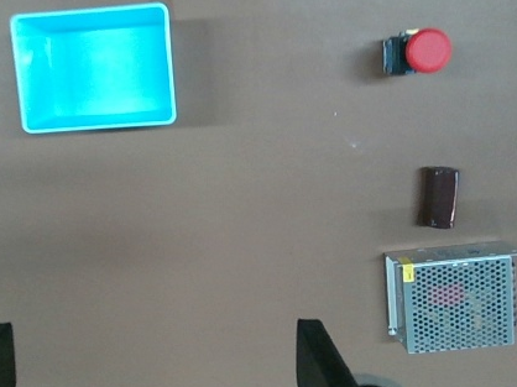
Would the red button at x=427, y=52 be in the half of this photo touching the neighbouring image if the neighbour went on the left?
no
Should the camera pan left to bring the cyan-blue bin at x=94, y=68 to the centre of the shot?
yes
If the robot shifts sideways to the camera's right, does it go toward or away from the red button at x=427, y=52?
toward
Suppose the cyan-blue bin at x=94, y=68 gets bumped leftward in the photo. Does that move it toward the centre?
no
